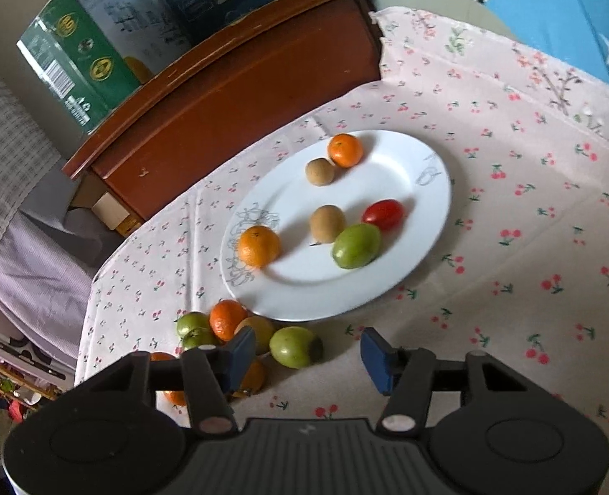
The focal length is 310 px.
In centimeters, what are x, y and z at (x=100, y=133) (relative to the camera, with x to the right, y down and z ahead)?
(-27.0, -15.5, 32.9)

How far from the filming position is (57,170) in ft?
1.766

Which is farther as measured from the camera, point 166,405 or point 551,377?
point 166,405

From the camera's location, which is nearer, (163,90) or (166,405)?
(166,405)

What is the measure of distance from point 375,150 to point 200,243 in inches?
8.31

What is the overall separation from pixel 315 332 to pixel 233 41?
12.99 inches

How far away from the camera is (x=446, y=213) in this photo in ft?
0.627

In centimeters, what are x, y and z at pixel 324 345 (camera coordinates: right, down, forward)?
(1.3, 6.2, 19.1)

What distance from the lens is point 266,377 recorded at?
0.641 ft

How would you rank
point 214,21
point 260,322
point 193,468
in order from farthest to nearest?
point 214,21 > point 260,322 > point 193,468

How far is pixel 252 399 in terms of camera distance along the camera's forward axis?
18.9cm

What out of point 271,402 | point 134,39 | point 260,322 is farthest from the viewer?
point 134,39

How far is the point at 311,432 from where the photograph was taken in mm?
53

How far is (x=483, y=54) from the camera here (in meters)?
0.193

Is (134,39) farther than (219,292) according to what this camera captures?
Yes

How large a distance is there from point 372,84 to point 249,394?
390 millimetres

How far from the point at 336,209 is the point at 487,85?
0.183 meters

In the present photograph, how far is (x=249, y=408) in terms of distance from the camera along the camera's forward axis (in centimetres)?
18.6

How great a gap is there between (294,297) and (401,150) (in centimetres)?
15.8

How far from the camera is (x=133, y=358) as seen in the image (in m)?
0.078

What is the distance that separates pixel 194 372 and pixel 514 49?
0.889ft

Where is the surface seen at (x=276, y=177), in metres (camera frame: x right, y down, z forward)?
(-0.030, -0.075, 0.324)

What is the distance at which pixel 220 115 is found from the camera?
1.244ft
